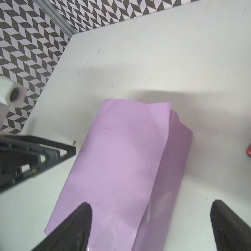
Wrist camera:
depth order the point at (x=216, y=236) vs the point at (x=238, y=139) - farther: the point at (x=238, y=139)
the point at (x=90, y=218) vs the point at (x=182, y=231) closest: the point at (x=90, y=218)
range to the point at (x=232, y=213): 69 millimetres
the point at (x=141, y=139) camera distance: 162 millimetres
